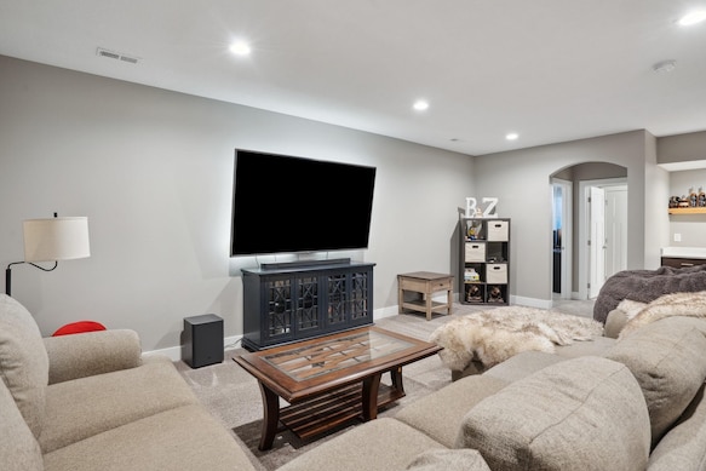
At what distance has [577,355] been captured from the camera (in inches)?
94.2

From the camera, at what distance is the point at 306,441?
221 centimetres

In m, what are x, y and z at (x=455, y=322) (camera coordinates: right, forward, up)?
(0.75, 2.87, -0.64)

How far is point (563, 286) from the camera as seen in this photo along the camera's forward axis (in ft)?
21.7

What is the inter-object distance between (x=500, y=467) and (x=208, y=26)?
265 centimetres

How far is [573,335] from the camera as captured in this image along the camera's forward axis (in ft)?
8.94

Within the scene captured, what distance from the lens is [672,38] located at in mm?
2544

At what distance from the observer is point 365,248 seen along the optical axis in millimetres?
4932

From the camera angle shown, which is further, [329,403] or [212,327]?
[212,327]

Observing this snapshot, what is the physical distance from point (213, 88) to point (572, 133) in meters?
4.38

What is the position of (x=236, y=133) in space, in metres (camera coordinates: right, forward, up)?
(-1.16, 3.87, 1.02)

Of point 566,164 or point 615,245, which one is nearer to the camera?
point 566,164

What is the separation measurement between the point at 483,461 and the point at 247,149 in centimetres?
366

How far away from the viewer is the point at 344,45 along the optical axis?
263 centimetres

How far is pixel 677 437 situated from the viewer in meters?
1.04

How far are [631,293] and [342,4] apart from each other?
290cm

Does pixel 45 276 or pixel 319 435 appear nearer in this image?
pixel 319 435

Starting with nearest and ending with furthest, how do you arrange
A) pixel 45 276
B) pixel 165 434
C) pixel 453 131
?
1. pixel 165 434
2. pixel 45 276
3. pixel 453 131

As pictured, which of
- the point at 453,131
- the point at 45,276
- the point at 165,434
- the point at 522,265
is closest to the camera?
the point at 165,434

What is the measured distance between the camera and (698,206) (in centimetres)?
547

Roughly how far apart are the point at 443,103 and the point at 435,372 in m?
2.53

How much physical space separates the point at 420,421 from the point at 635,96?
3.73m

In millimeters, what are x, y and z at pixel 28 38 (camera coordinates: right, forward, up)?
(-2119, 2497, 1290)
